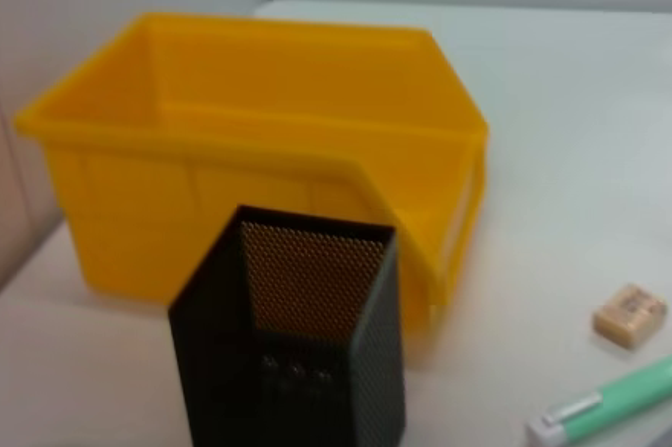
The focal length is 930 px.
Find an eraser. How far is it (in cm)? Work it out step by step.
Pixel: (630, 316)
Endpoints: (607, 339), (652, 294)
Size in the image = √((652 - 607)² + (339 - 294)²) = 64 px
Actual size ≈ 3.4 cm
Distance from the camera = focal length · actual size / size in the image = 930 · 3.4 / 64 = 49.4 cm
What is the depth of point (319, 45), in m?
0.534
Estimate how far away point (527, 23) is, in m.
0.796
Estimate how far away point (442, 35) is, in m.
0.791
